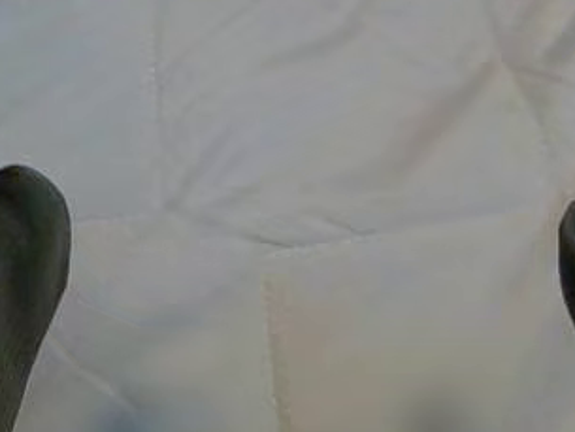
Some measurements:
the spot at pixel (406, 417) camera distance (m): 0.20
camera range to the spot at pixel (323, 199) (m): 0.22
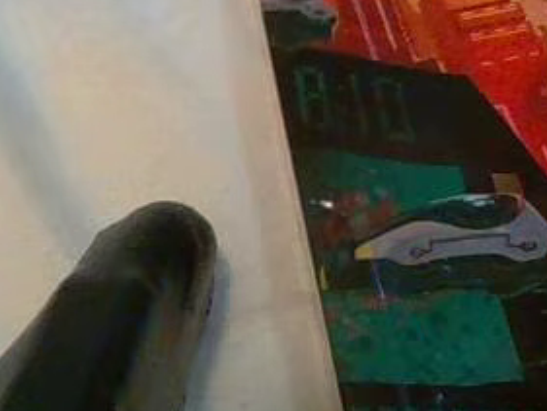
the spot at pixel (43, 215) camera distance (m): 0.12
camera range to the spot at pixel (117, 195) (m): 0.12
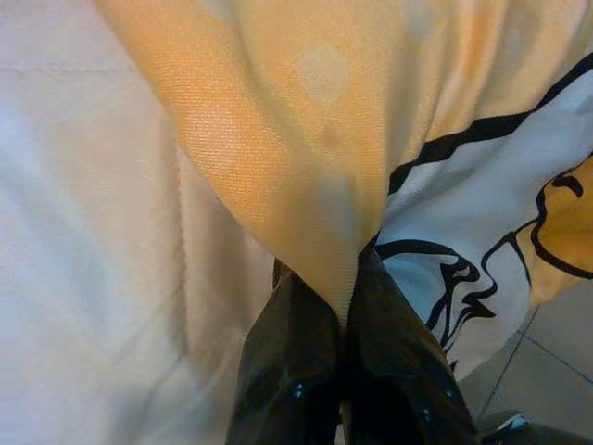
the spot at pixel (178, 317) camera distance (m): 0.10
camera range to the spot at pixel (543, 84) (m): 0.12
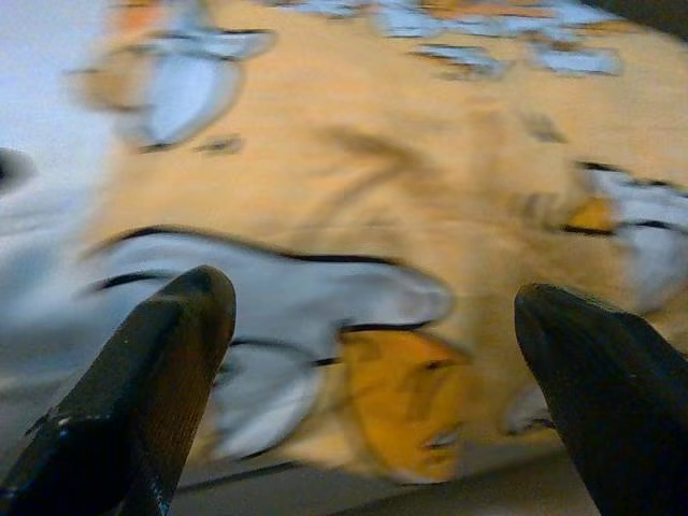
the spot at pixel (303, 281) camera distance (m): 0.31
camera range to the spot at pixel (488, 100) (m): 0.35
